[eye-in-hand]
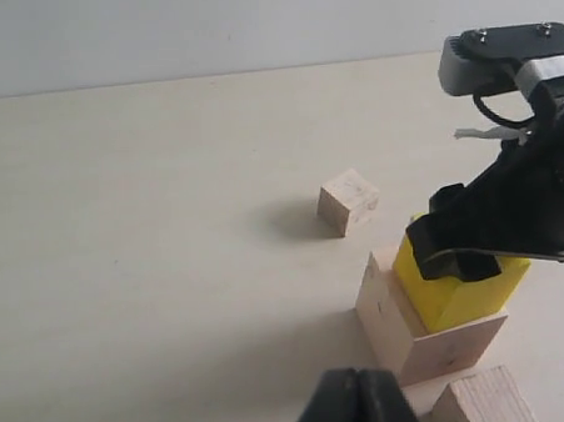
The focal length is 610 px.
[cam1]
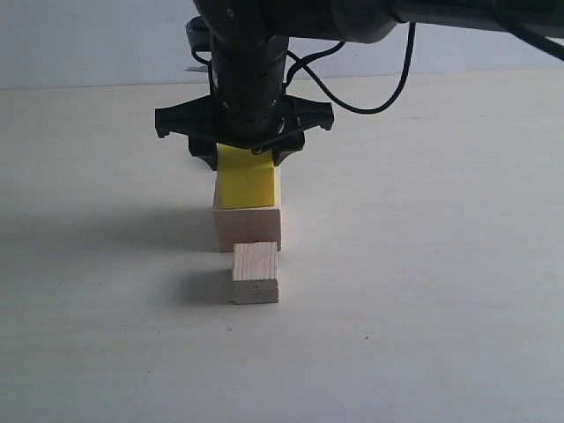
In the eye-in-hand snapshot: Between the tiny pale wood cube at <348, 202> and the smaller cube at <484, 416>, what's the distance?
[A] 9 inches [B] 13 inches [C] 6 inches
[A]
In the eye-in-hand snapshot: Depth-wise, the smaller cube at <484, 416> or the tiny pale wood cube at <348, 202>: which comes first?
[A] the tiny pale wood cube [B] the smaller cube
[B]
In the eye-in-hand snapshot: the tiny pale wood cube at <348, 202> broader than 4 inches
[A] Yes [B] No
[B]
